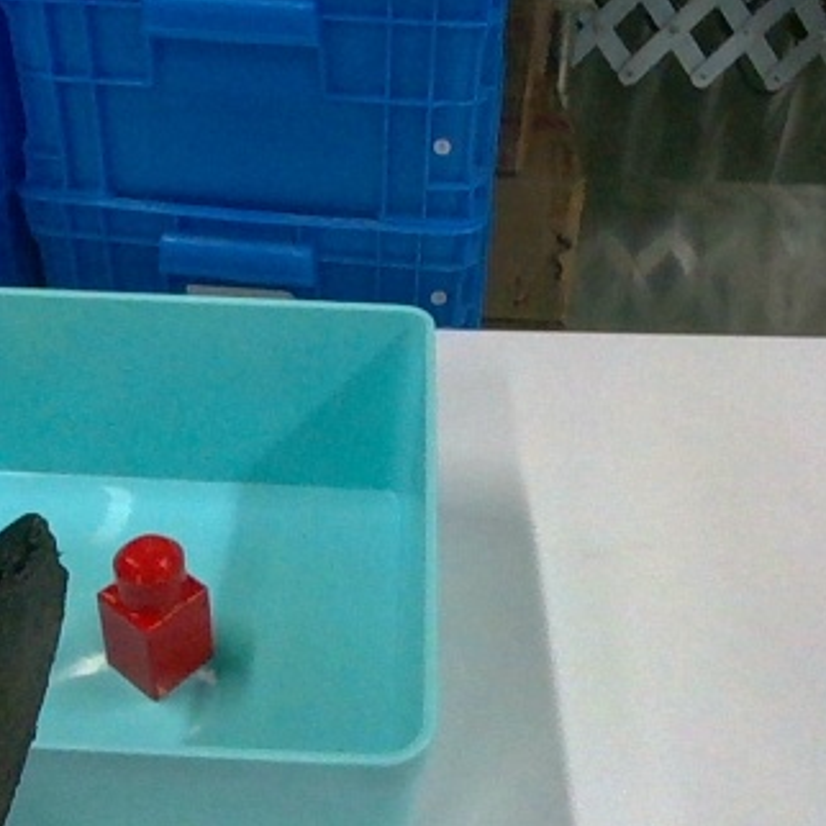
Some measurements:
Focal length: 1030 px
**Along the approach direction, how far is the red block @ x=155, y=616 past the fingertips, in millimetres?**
197

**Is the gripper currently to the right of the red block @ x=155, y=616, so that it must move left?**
Yep.

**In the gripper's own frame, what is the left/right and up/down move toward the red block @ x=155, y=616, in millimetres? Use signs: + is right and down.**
(-94, 205)

